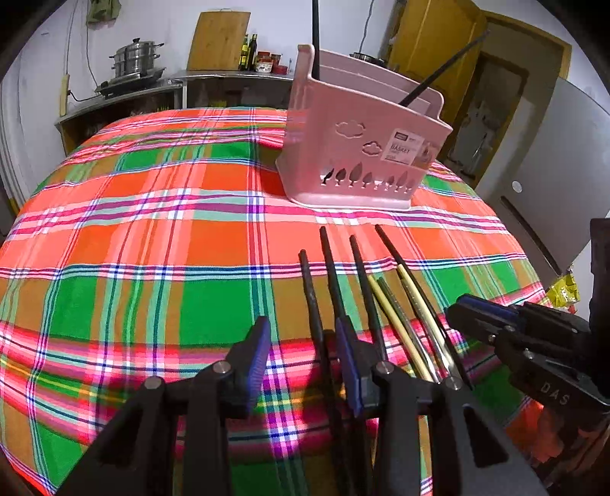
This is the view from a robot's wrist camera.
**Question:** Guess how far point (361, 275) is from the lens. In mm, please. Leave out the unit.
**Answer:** 164

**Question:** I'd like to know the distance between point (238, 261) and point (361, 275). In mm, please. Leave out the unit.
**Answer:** 86

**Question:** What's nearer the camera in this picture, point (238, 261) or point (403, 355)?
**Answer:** point (403, 355)

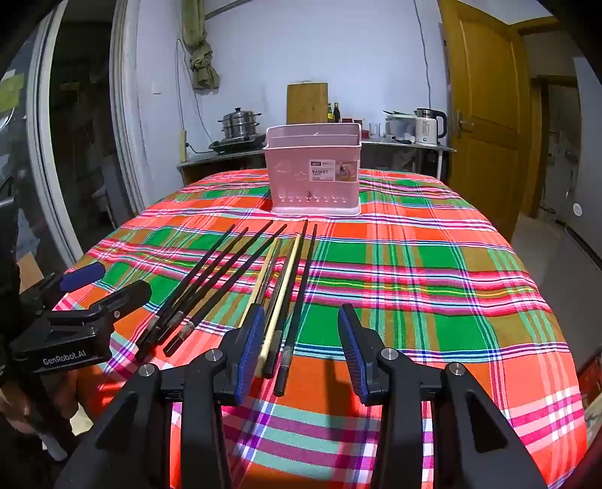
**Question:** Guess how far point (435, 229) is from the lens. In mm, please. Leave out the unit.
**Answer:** 287

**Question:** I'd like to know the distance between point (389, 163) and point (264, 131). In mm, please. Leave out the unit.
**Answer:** 1005

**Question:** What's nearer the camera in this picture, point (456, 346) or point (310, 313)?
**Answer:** point (456, 346)

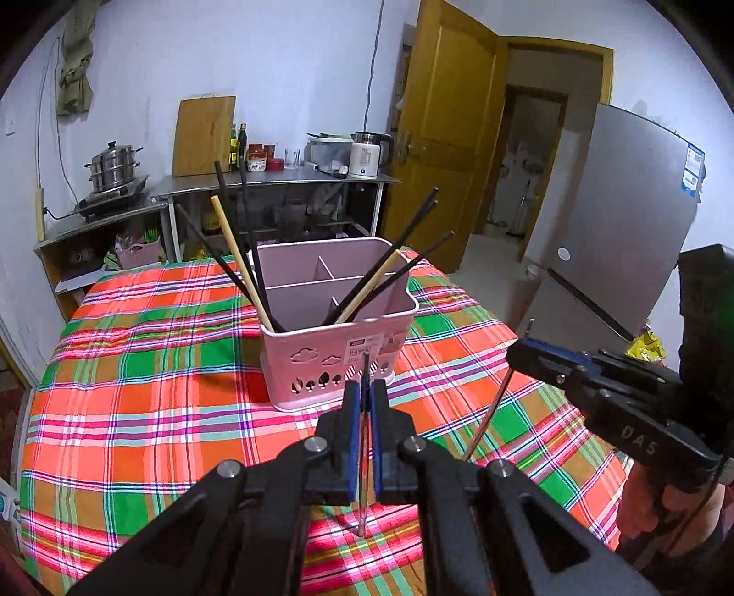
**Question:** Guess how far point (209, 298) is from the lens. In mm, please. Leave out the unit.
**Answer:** 410

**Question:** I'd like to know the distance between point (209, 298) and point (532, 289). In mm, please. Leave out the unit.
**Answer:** 2602

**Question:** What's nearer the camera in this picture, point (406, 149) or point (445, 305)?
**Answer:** point (445, 305)

